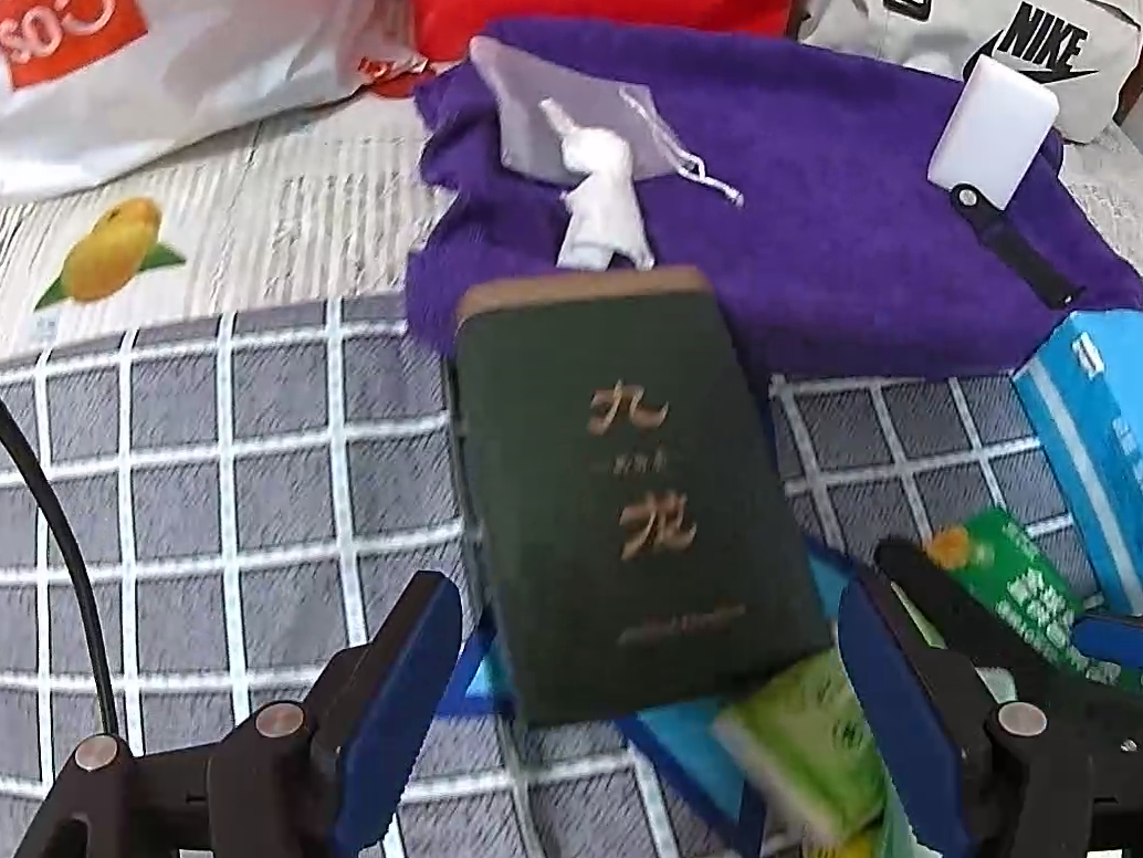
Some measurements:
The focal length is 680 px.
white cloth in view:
True.
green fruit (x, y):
No green fruit visible.
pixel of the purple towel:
(828, 217)
